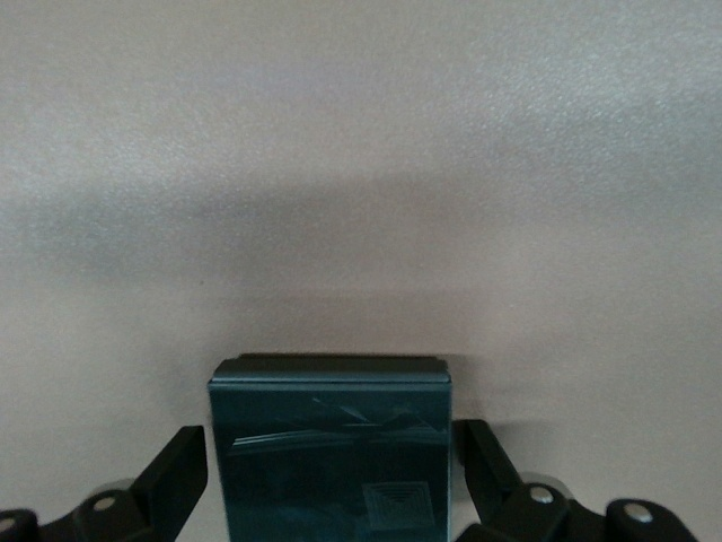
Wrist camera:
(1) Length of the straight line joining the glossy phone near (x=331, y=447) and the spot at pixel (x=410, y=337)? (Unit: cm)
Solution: 4.0 centimeters
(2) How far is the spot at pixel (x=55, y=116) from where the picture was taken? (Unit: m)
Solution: 0.128 meters
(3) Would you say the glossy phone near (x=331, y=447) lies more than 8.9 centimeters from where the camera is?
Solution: yes
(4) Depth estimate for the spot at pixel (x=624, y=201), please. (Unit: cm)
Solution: 12.0 centimeters
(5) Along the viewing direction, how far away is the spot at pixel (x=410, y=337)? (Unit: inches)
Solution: 5.3 inches
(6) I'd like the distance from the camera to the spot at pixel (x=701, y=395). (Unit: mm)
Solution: 131 millimeters
